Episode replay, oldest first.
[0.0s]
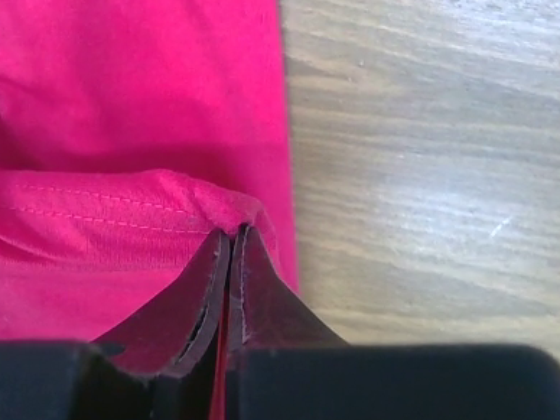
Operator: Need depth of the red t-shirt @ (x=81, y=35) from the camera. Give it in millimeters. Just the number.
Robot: 176
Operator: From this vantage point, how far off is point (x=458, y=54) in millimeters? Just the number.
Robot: 187
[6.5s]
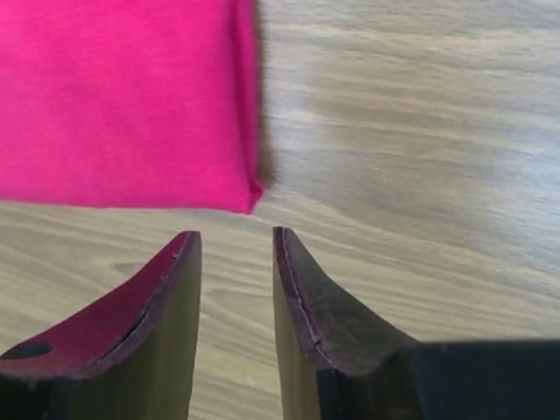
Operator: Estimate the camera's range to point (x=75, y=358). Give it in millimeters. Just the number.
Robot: 70
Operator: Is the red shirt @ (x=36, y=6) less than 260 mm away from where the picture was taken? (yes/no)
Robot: yes
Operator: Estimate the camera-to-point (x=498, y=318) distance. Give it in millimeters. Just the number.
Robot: 219
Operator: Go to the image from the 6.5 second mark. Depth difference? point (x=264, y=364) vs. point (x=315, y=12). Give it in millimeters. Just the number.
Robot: 69
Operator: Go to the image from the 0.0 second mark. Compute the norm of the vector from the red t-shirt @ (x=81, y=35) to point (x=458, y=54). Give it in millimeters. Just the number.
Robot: 123
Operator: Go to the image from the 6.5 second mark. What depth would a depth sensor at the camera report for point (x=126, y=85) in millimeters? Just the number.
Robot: 202
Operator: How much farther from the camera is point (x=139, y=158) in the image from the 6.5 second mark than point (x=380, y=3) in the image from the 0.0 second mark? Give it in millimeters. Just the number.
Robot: 30
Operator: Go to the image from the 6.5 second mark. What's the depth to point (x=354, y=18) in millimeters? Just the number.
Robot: 187
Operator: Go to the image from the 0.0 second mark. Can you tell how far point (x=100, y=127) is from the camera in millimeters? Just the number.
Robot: 189
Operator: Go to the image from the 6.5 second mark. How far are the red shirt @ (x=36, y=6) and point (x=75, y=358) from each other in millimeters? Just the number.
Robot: 169
